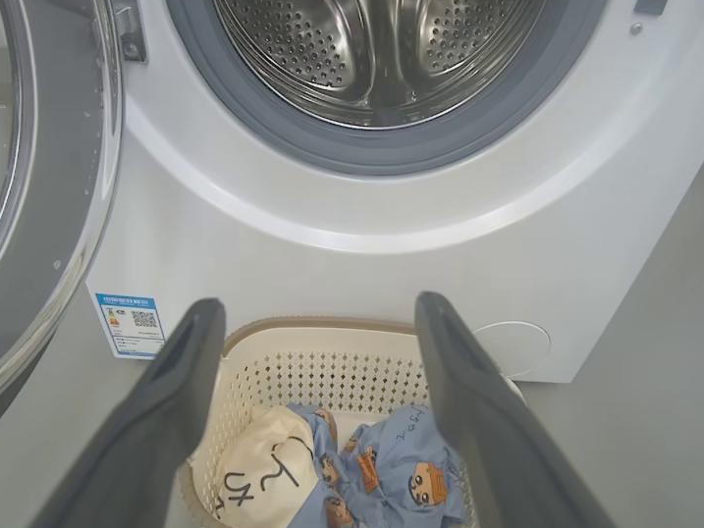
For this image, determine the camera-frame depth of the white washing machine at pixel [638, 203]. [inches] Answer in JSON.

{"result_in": 17.3}

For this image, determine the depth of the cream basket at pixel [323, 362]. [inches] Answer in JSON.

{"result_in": 21.5}

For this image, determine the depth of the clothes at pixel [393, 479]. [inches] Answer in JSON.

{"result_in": 18.5}

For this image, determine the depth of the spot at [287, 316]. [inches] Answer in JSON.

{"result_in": 20.4}

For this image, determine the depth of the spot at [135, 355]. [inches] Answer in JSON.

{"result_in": 23.1}

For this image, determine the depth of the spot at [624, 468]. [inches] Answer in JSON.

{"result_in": 22.1}

